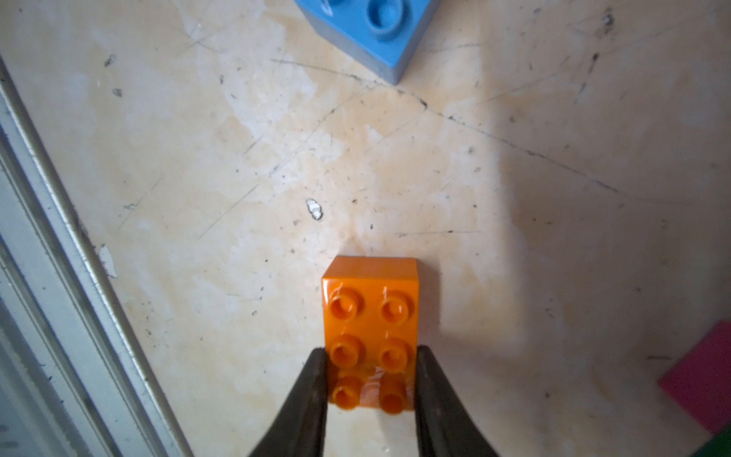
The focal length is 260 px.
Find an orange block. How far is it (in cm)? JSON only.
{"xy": [369, 286], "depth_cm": 8.3}
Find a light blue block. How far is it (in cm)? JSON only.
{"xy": [374, 29], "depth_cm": 6.4}
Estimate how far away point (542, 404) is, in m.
0.107
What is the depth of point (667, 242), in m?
0.088
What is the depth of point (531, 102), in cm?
8.4
